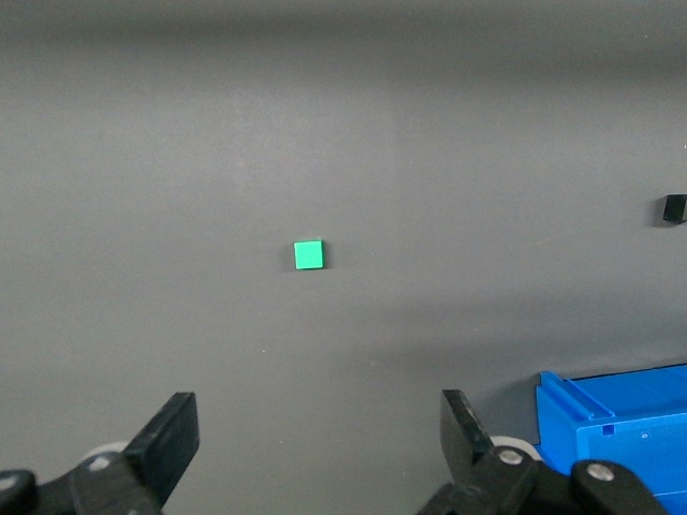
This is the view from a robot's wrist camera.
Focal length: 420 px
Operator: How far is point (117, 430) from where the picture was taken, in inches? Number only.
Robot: 24.5
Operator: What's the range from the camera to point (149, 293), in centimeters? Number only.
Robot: 59.6
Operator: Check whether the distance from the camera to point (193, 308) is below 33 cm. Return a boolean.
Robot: false
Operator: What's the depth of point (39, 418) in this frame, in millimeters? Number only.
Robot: 619
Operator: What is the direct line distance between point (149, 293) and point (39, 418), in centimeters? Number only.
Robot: 26.1
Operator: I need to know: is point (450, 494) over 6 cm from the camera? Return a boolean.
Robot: true
